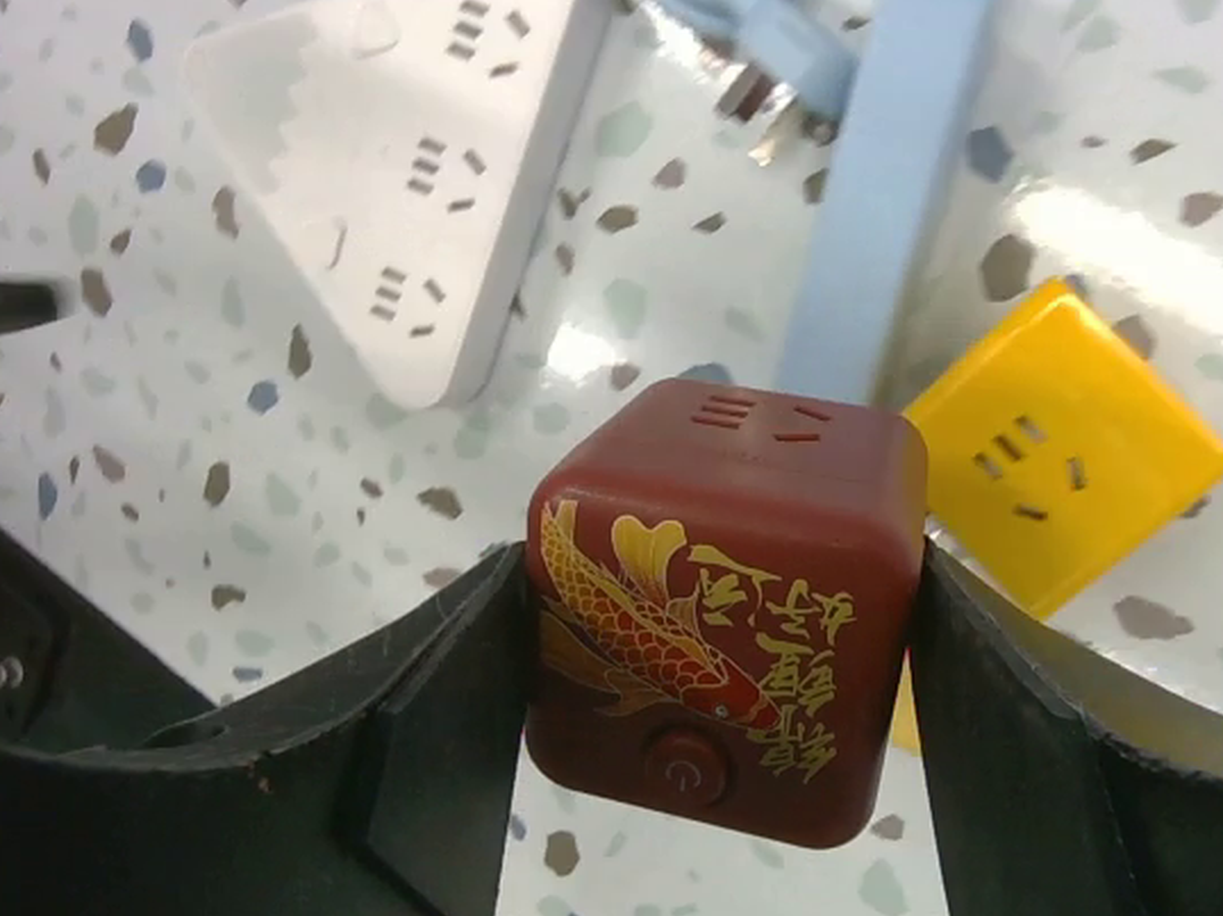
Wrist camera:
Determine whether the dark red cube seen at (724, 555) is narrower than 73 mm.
yep
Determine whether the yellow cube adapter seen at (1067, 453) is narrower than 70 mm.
yep
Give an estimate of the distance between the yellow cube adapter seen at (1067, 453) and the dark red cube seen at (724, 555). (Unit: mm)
113 mm
